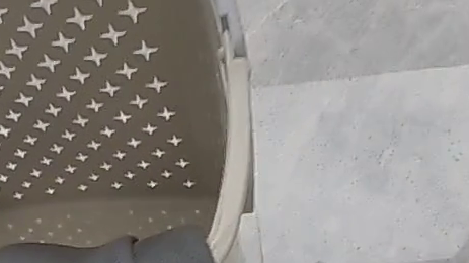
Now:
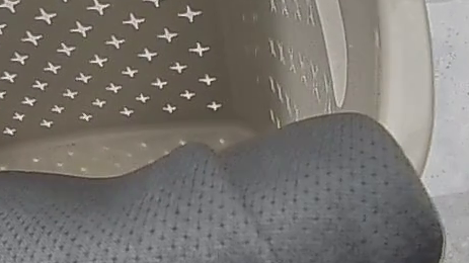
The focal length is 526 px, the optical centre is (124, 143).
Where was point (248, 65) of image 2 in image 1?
[212, 153]
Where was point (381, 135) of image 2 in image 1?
[207, 240]
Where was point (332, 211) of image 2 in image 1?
out of view
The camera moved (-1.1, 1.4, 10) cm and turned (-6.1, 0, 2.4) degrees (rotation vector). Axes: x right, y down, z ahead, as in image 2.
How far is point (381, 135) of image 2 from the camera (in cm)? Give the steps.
Same point in image 1: (207, 240)
Lens distortion: too large to triangulate
Estimated depth ≈ 7.6 cm
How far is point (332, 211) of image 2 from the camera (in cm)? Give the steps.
Same point in image 1: out of view, so can't triangulate
Estimated depth ≈ 6.9 cm
